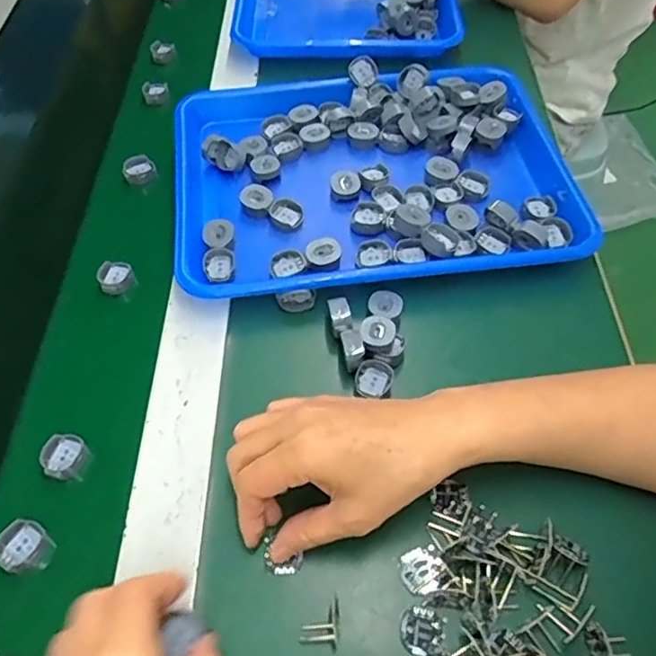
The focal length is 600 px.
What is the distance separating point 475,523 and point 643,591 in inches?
3.92

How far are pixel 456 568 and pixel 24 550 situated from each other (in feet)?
0.855

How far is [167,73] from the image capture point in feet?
2.158

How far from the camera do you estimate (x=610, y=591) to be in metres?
0.360

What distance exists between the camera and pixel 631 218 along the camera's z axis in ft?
4.794

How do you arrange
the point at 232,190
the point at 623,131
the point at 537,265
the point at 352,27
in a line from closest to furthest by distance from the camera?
the point at 537,265
the point at 232,190
the point at 352,27
the point at 623,131

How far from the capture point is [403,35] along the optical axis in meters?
0.626

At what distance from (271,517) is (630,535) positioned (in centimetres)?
21.6

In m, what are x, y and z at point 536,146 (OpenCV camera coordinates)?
(0.186, -0.162, 0.533)

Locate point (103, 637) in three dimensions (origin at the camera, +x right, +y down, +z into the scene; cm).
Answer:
(-9.6, 13.2, 25.6)

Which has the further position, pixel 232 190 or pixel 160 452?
pixel 232 190

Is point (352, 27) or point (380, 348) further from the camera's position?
point (352, 27)

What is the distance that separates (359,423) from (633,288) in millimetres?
1412

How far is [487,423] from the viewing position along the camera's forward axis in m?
0.337

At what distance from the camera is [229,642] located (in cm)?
33.4

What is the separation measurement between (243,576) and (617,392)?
245mm

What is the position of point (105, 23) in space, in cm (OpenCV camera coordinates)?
(-50.6, -69.2, 131.2)

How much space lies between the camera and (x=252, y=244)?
1.581 feet

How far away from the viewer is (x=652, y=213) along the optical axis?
146.6cm

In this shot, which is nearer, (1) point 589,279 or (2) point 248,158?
(1) point 589,279

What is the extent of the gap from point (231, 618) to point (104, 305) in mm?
263

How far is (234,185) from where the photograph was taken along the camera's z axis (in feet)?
1.722

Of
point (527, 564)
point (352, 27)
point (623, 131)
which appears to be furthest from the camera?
point (623, 131)
